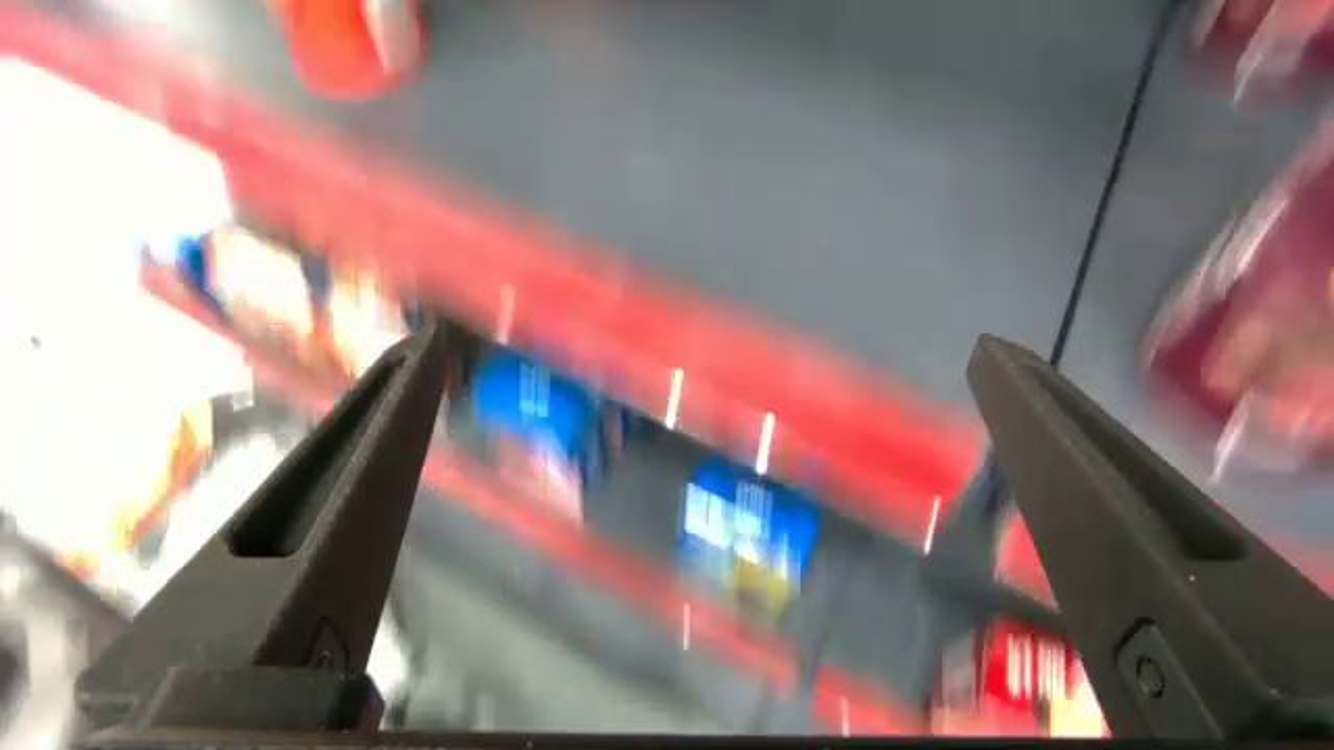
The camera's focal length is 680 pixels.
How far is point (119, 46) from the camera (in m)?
0.318
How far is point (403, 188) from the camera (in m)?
0.271
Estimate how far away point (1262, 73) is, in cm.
29.1
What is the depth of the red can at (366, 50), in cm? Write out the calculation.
Physical size: about 6.0 cm
Opposite edges: (290, 50), (424, 50)
Size in pixels = 424 - 290 = 134 px
Depth = focal length * physical size / size in pixels = 680 * 6.0 / 134 = 30.4 cm
